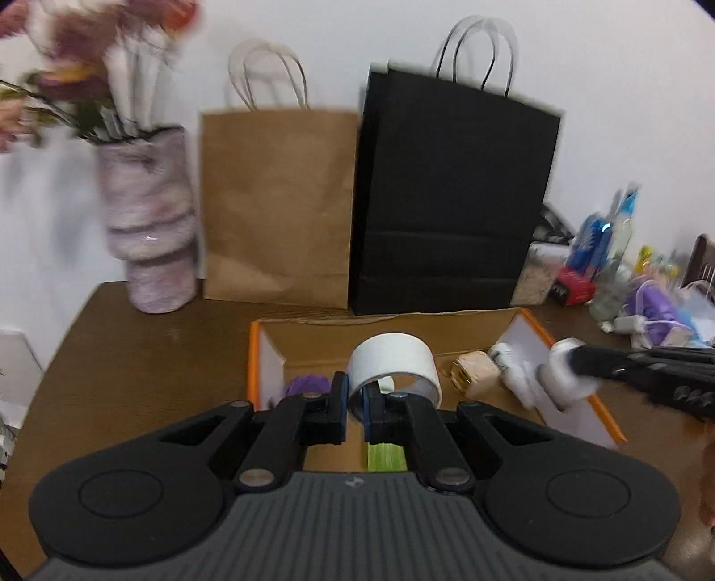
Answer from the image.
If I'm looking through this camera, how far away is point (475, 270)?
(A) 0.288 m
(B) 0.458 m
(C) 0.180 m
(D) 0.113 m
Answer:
B
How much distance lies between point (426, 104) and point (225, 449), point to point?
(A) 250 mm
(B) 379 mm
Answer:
B
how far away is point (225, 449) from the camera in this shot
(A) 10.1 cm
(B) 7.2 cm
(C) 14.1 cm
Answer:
B
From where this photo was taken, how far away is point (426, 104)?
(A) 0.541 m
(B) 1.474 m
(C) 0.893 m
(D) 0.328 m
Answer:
D
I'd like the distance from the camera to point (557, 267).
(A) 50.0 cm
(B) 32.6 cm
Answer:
A
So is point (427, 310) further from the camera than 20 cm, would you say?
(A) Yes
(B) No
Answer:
A
